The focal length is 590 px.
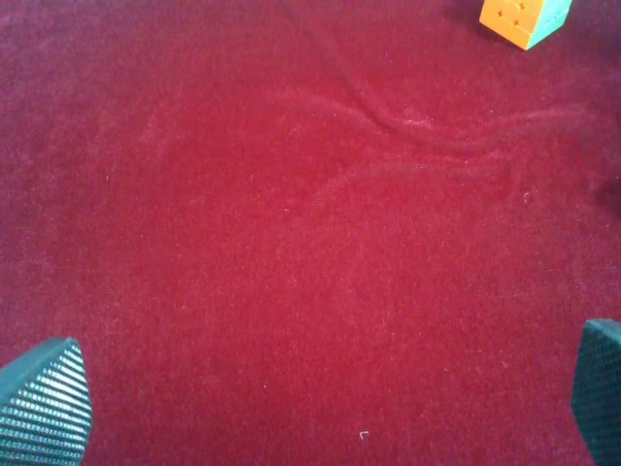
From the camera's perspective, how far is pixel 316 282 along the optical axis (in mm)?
411

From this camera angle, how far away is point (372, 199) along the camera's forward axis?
0.453m

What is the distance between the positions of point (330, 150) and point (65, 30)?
0.284m

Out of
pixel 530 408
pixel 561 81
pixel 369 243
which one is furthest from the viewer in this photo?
pixel 561 81

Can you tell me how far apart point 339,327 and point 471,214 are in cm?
13.9

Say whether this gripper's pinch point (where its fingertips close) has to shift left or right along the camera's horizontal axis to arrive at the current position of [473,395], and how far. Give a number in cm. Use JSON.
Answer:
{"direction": "right", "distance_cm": 9.5}

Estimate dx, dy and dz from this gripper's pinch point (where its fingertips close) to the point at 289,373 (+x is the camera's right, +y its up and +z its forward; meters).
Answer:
(-0.019, -0.060, 0.255)

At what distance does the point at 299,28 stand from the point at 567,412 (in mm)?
401

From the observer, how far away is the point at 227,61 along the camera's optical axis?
0.538 metres

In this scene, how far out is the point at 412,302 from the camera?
1.326 feet

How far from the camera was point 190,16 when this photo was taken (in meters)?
0.571

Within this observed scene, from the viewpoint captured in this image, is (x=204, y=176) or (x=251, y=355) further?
(x=204, y=176)

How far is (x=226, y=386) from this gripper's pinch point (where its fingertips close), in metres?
0.264

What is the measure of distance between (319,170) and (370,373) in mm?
170

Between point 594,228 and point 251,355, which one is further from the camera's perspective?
point 594,228

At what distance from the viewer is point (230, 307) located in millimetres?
399

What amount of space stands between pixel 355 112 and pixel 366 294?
0.577 ft

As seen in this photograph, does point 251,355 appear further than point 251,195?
No

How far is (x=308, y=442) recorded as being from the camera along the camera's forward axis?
351 mm

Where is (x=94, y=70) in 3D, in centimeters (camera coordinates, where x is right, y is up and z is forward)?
(-19.3, 14.5, 52.7)

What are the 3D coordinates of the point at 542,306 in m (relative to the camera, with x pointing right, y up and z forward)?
(0.156, -0.049, 0.405)

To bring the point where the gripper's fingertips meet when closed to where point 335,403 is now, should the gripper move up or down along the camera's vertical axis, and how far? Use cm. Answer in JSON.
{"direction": "down", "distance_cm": 7.6}

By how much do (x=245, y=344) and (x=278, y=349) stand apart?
0.072 feet

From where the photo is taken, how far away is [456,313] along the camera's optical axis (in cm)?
40.0

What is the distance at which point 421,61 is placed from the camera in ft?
1.779

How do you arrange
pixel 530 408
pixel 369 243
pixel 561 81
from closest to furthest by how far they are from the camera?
pixel 530 408 < pixel 369 243 < pixel 561 81

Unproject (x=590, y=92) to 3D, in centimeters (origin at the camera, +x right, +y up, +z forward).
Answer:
(24.2, 12.4, 52.3)
